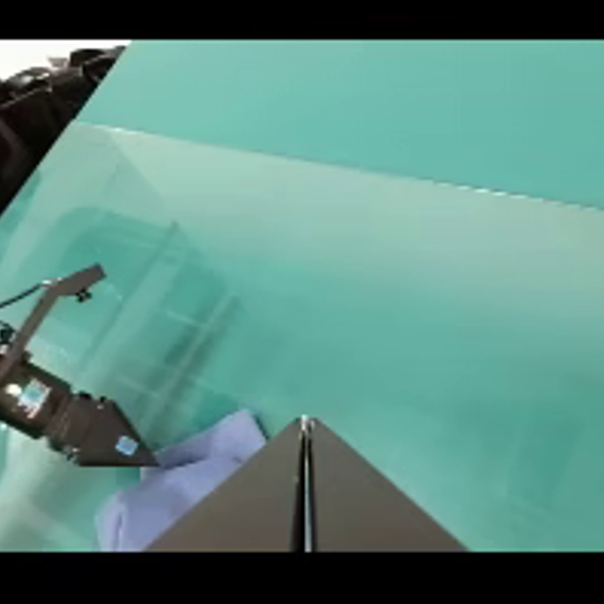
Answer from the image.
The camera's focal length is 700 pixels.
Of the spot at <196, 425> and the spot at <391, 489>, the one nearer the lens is the spot at <391, 489>.
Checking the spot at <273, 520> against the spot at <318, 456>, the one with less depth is the spot at <273, 520>.
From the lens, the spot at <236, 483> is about 13 cm away.
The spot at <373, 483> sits 13 cm from the camera.
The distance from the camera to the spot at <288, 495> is 13 cm.
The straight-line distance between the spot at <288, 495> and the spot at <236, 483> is 1 cm.
